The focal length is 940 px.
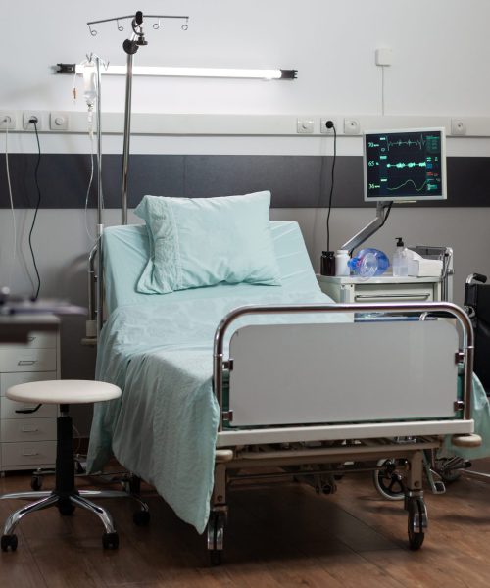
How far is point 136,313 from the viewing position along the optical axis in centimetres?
402

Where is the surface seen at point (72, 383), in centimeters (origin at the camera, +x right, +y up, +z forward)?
(-65, -33, 351)

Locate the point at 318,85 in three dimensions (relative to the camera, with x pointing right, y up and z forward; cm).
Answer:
(39, 112, 503)

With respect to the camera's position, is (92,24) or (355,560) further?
(92,24)

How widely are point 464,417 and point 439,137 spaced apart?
5.93ft

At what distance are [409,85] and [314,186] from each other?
78 centimetres

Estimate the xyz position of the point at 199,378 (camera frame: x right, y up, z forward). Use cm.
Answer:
(-14, -27, 298)

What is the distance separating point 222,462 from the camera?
114 inches

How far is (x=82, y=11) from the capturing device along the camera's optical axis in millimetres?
4707

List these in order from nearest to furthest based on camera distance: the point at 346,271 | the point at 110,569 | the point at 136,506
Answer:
the point at 110,569 → the point at 136,506 → the point at 346,271

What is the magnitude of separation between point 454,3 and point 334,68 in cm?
80

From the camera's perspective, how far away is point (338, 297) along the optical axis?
4469 mm

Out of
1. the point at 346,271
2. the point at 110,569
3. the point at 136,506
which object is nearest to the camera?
the point at 110,569

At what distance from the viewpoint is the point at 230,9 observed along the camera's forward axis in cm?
489

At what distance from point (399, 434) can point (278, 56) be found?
2593 millimetres

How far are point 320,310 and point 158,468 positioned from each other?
815mm

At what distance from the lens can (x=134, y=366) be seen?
3.64 metres

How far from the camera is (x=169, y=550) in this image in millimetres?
3211

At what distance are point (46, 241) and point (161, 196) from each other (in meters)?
0.63

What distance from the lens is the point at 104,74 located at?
186 inches

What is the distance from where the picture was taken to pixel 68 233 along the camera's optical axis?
15.6 ft

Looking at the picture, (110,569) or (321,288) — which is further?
(321,288)
